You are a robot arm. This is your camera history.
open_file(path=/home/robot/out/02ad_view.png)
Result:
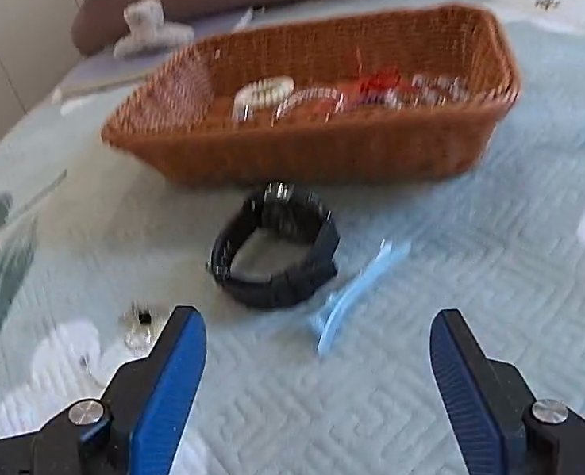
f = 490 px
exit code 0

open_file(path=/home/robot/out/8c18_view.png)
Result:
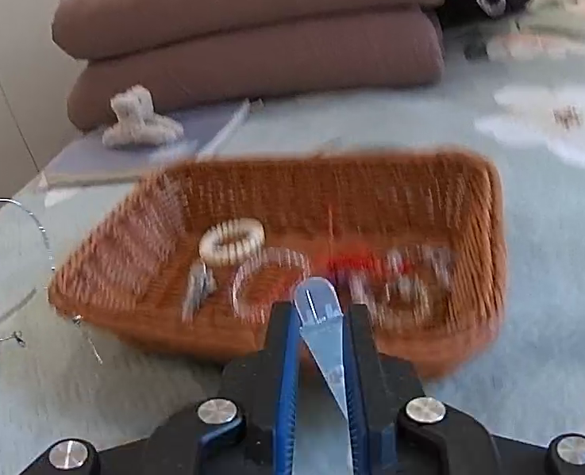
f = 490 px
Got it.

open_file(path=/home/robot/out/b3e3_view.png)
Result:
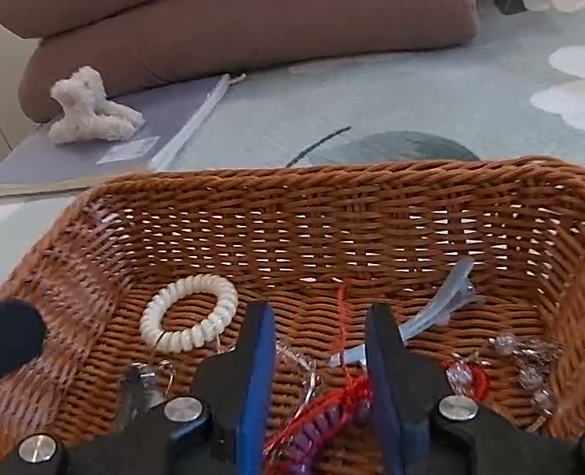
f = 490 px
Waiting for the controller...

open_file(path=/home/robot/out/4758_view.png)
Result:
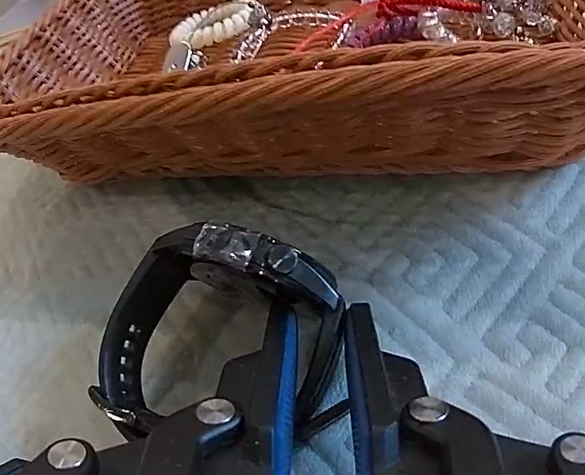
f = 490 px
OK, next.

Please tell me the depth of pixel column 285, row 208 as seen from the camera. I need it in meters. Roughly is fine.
0.18 metres

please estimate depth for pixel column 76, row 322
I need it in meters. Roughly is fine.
0.17 metres

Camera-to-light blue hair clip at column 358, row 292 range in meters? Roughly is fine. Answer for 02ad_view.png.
0.25 metres

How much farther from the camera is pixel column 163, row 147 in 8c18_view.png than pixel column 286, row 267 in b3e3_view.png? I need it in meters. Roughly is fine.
0.35 metres

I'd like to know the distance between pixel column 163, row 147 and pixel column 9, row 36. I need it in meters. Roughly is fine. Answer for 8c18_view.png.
1.12 metres

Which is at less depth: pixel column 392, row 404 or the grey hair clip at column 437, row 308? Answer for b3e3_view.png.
pixel column 392, row 404

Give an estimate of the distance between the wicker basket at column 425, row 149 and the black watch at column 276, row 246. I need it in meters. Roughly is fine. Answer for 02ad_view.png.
0.11 metres

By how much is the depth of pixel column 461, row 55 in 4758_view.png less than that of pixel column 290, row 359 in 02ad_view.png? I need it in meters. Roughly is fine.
0.13 metres

